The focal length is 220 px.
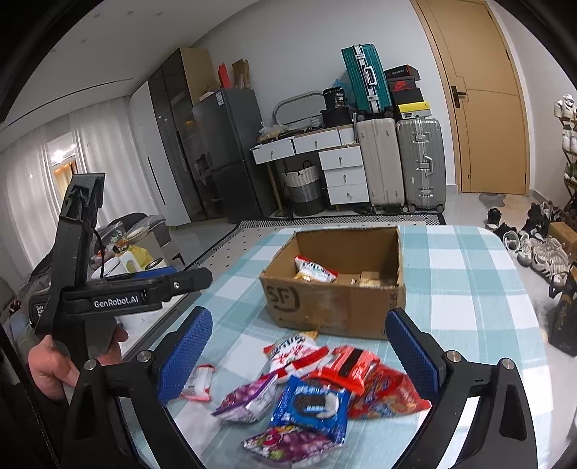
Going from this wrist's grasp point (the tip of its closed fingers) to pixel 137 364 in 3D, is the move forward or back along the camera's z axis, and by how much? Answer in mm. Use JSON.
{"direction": "back", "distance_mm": 72}

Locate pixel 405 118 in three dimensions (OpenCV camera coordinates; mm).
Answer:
(817, -1010, 1338)

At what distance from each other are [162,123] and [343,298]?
311.9 centimetres

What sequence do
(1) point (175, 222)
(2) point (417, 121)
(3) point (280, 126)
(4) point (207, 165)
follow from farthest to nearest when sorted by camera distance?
(1) point (175, 222) > (4) point (207, 165) > (3) point (280, 126) > (2) point (417, 121)

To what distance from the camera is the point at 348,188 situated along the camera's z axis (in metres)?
1.770

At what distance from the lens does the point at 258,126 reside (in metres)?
2.055

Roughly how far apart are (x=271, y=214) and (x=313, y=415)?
2.219m

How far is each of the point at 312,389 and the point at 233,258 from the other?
1.568 meters

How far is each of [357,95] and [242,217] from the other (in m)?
1.685

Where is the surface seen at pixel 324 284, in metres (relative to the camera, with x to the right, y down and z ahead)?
(0.031, 0.042, 0.266)

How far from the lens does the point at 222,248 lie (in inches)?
75.36

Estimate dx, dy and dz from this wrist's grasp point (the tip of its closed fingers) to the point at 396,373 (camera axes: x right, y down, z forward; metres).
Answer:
(0.093, 0.082, 0.047)

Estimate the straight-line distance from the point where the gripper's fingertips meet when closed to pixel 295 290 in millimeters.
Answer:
161

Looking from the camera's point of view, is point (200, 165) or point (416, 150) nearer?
point (416, 150)

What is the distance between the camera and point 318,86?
1.703 metres

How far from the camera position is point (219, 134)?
1.898m

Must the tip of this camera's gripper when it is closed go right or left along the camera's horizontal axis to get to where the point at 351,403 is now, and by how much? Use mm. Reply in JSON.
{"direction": "right", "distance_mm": 57}

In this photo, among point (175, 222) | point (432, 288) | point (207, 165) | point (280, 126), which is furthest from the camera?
point (175, 222)

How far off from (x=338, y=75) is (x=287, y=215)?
1.502 metres

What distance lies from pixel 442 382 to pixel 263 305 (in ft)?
1.292

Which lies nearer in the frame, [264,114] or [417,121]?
[417,121]

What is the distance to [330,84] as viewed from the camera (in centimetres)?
165.0

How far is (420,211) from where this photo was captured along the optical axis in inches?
61.99

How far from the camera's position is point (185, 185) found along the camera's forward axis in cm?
254.4

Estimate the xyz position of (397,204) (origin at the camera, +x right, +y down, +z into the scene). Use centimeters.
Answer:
(80.2, -36.9, 164.9)

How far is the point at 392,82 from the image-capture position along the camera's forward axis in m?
1.255

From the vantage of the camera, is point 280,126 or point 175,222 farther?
point 175,222
